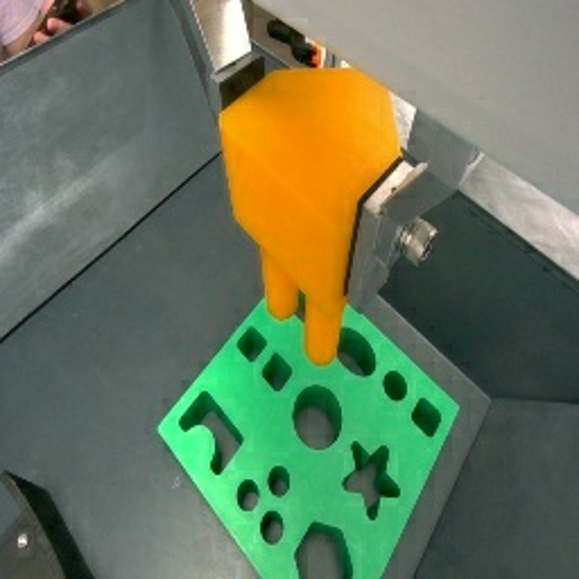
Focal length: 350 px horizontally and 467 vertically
**Question:** Compute the depth of the spot at (141, 528) in camera coordinates.
**Answer:** 369 mm

**Question:** Distance between the spot at (55, 349) and the spot at (220, 532) please
**Answer:** 276 mm

**Question:** What distance separates the spot at (55, 349) from the camera?
**Answer:** 450 mm

**Question:** Between the spot at (421, 89) and the spot at (114, 98), which is further from where the shot was taken?
**Answer:** the spot at (114, 98)

**Question:** which is deeper the spot at (26, 249) or the spot at (220, 532)
**Answer:** the spot at (26, 249)

**Question:** depth from camera for the spot at (177, 263)
**Answer:** 511 mm

